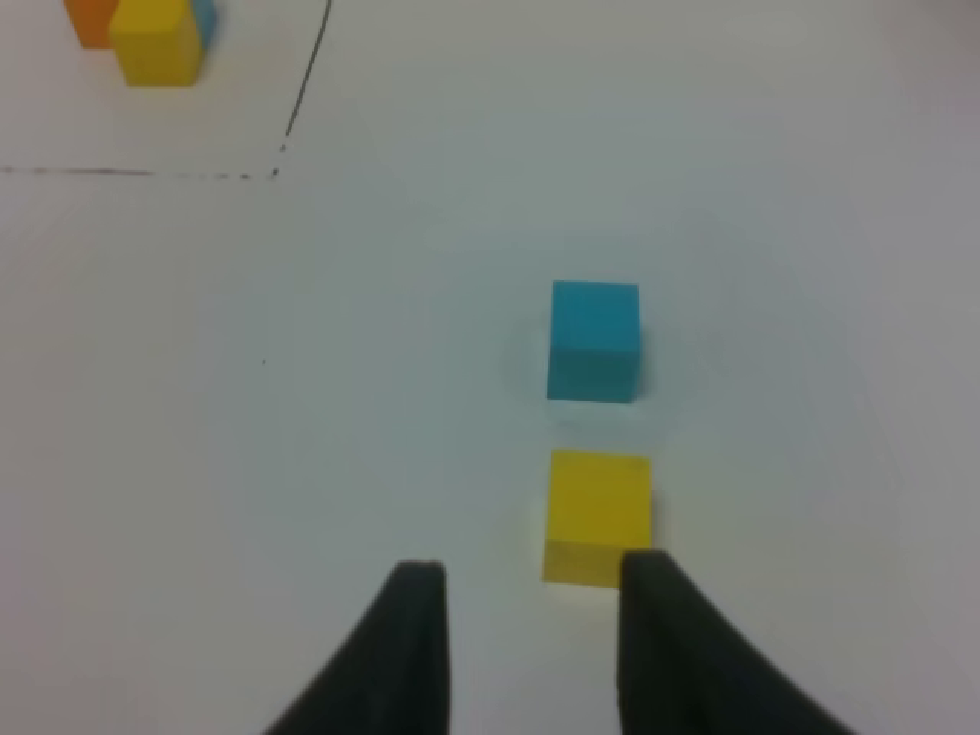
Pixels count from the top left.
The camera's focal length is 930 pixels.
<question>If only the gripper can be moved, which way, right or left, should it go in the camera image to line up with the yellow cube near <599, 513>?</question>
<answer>right</answer>
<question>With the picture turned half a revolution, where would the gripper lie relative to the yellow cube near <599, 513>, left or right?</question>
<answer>right</answer>
